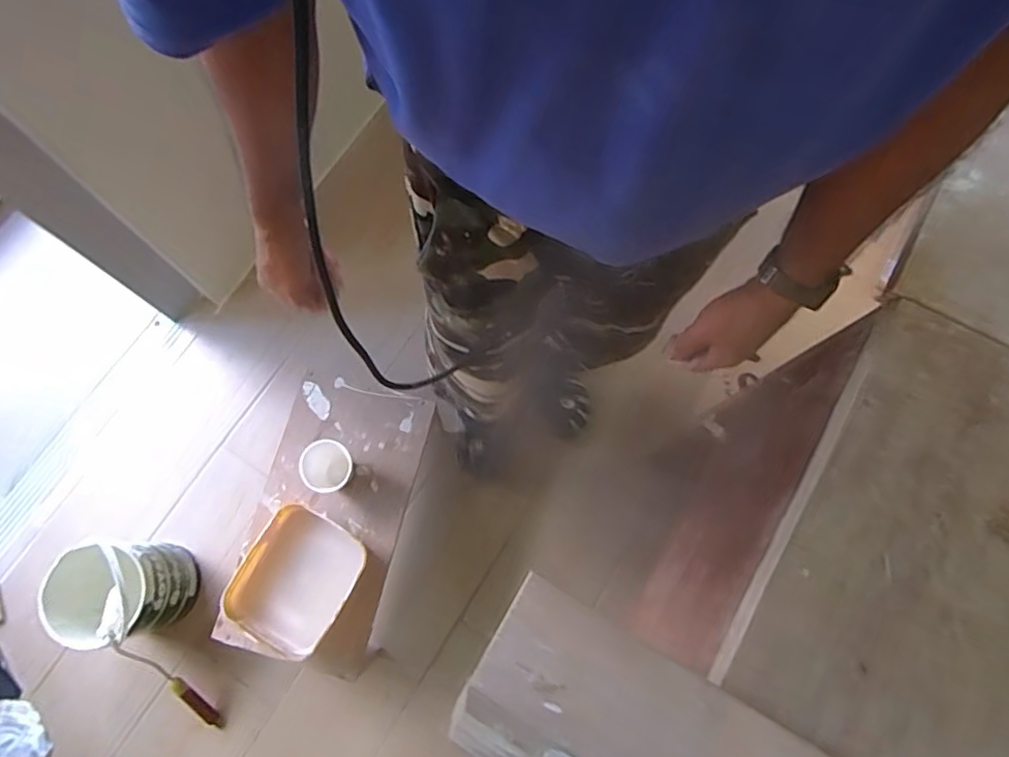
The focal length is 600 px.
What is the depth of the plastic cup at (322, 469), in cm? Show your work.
Edge pixels: (297, 466), (353, 466)
Physical size ≈ 8.7 cm
Size in the image = 353 − 297 = 56 px
Depth = focal length × physical size / size in the image = 600 × 8.7 / 56 = 93.2 cm
